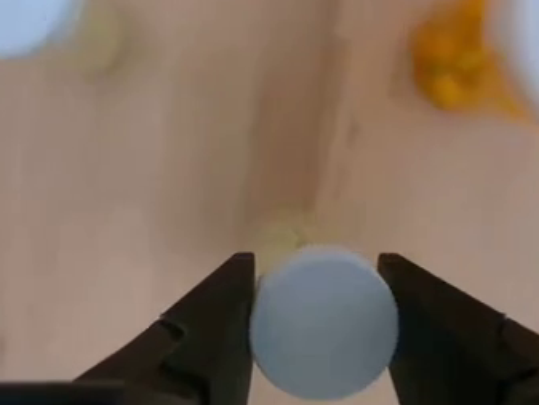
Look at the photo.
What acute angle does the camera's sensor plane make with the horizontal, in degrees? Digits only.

11

